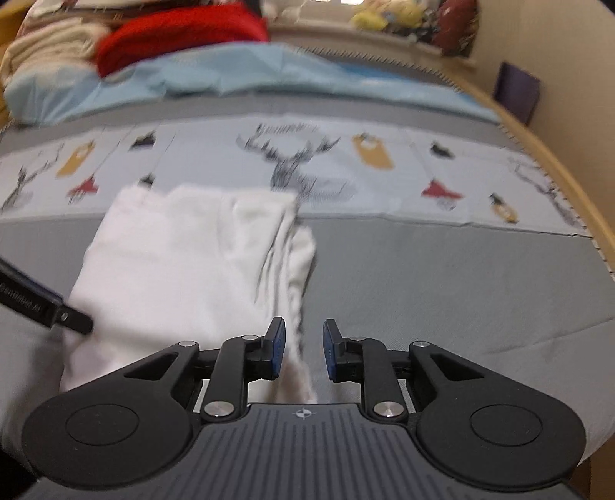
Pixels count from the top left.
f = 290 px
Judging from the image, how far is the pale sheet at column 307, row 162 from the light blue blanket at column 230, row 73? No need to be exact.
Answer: ~18 in
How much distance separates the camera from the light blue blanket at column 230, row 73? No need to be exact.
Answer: ~26 in
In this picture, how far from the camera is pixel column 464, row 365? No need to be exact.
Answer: ~3 in
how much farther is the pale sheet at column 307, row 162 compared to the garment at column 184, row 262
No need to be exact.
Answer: ~8 in
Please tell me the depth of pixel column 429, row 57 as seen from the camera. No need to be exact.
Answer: ~42 in
